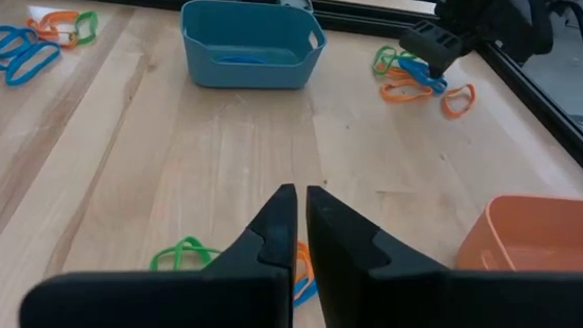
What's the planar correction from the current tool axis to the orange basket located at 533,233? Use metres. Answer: Move the gripper 0.197 metres right and 0.103 metres down.
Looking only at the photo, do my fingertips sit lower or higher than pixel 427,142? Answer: The fingertips are lower in the photo.
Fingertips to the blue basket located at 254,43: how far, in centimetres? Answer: Something like 35.4 centimetres.
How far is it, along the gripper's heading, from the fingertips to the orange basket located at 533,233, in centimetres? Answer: 12.4 centimetres along the approach axis.
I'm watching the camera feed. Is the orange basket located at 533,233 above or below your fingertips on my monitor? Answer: In the picture, the orange basket located at 533,233 is below the fingertips.
